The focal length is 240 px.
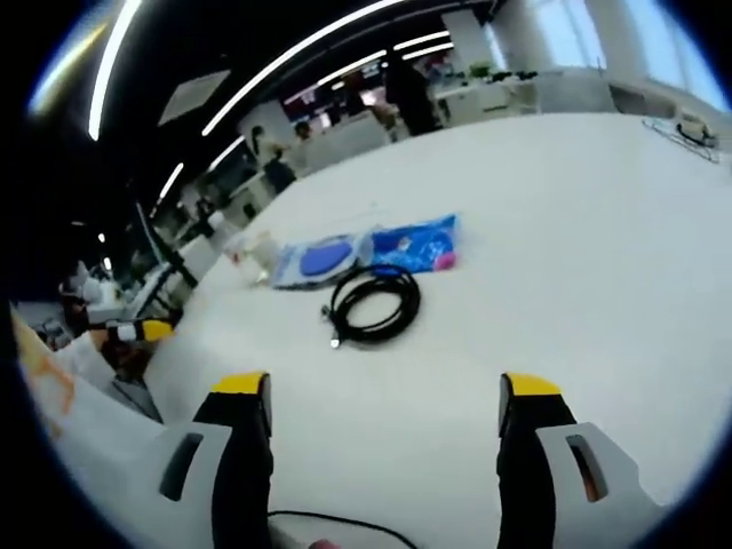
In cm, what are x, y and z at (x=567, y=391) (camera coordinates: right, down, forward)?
(15.3, 10.0, 13.2)

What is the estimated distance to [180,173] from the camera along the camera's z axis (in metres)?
3.433

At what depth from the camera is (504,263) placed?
0.260m

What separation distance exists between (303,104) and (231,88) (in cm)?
167.3

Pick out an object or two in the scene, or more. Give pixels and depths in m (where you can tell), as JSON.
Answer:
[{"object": "cable", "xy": [373, 304]}, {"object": "pouch", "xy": [315, 259], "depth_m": 0.426}, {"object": "packet", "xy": [414, 244], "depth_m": 0.332}]

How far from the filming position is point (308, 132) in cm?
247.9

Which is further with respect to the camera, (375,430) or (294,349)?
(294,349)

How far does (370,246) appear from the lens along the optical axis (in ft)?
1.181

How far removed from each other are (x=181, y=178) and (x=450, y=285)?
5.542 m

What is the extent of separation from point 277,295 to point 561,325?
0.431 m

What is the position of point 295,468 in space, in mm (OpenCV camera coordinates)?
(-82, 199, 168)

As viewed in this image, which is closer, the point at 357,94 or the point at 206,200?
the point at 357,94

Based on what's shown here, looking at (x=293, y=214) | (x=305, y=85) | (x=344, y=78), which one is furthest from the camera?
(x=305, y=85)

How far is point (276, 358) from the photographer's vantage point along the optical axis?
29.6 centimetres

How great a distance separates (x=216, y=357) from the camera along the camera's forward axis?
0.354 meters

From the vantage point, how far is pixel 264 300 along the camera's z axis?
425mm

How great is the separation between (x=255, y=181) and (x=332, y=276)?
4383 mm

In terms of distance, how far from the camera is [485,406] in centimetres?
16.0
